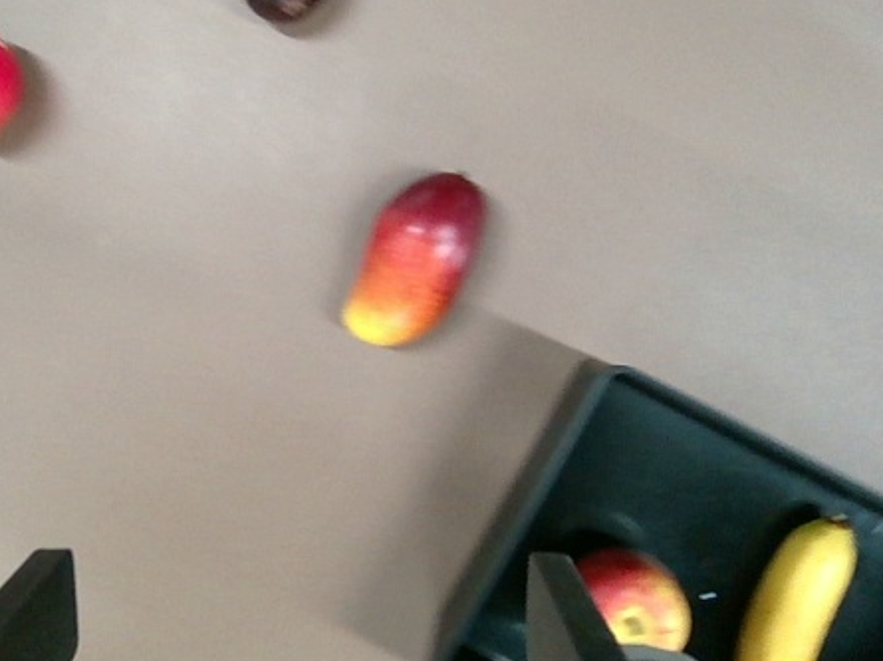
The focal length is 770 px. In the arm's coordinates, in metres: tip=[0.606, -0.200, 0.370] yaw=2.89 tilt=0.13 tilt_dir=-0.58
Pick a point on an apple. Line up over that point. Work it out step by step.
Apple: pixel (635, 592)
Going straight down, the gripper lands at: (400, 365)
Offset right in the image ~ 0.143 m
Offset up in the image ~ -0.131 m
Image right, in the arm's axes = (cos(yaw), sin(yaw)) = (cos(2.89), sin(2.89)) = (-0.969, 0.249)
Image up, in the arm's axes = (-sin(yaw), cos(yaw)) = (-0.249, -0.969)
Move = offset right * image right + offset up * image up = 0.143 * (-0.969, 0.249) + (-0.131) * (-0.249, -0.969) = (-0.106, 0.163) m
Target = tip + move = (0.606, -0.200) + (-0.106, 0.163) = (0.500, -0.037) m
Length of the move = sqrt((-0.106)**2 + 0.163**2) = 0.194 m
Lined up to begin with (within 0.02 m)? 0.194 >= 0.02, so no
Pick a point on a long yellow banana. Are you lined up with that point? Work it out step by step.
Long yellow banana: pixel (794, 602)
Going straight down, the gripper lands at: (400, 365)
Offset right in the image ~ 0.245 m
Offset up in the image ~ -0.147 m
Image right, in the arm's axes = (cos(yaw), sin(yaw)) = (cos(2.89), sin(2.89)) = (-0.969, 0.249)
Image up, in the arm's axes = (-sin(yaw), cos(yaw)) = (-0.249, -0.969)
Move = offset right * image right + offset up * image up = 0.245 * (-0.969, 0.249) + (-0.147) * (-0.249, -0.969) = (-0.201, 0.203) m
Target = tip + move = (0.606, -0.200) + (-0.201, 0.203) = (0.405, 0.003) m
Length of the move = sqrt((-0.201)**2 + 0.203**2) = 0.286 m
Lined up (within 0.02 m)? 0.286 >= 0.02, so no
